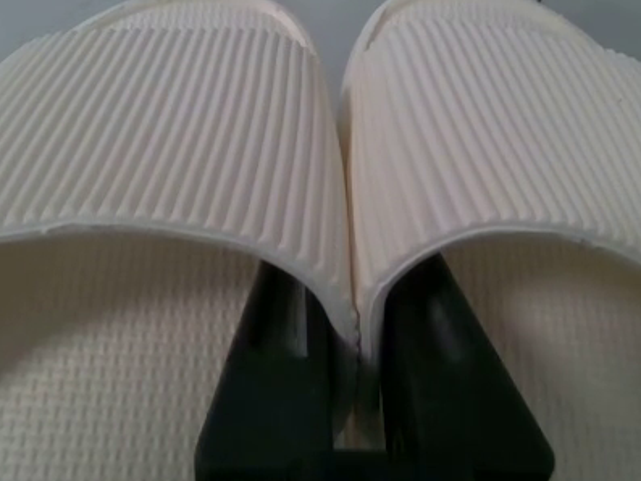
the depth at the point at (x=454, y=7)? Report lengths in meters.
I'd estimate 0.164 m.
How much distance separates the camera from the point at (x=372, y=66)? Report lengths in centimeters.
Its depth is about 13.3 cm.
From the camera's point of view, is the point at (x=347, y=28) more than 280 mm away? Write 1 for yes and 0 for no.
1
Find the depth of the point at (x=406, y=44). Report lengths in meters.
Depth: 0.133 m.
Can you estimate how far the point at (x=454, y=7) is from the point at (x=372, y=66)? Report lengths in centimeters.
Roughly 5.1 cm in a straight line.
